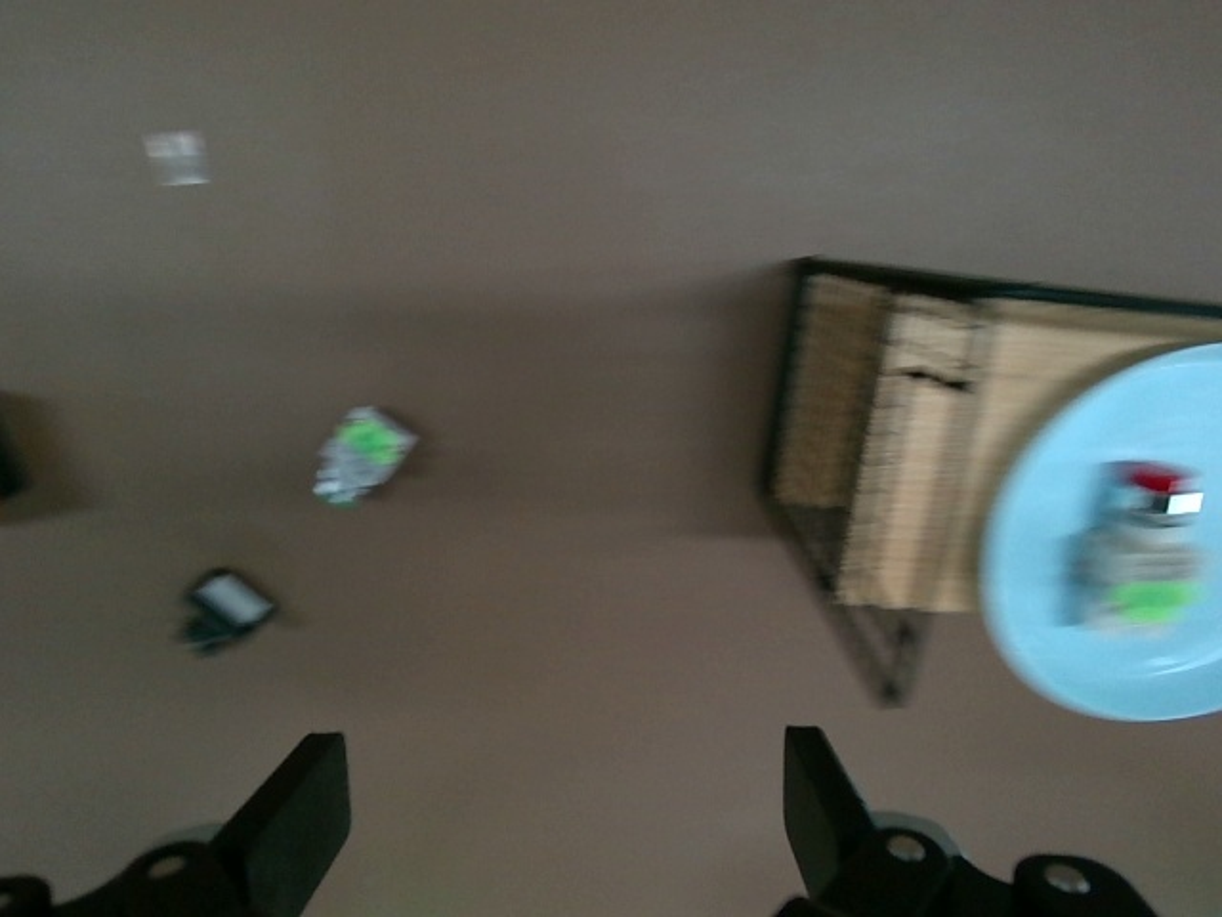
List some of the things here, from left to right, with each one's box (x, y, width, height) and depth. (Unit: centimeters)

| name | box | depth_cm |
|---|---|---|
| small black device | [181, 567, 96, 88] | 50.6 |
| silver green packet | [313, 407, 107, 99] | 47.2 |
| wicker basket | [766, 260, 456, 351] | 33.7 |
| light blue plate | [981, 344, 241, 376] | 32.7 |

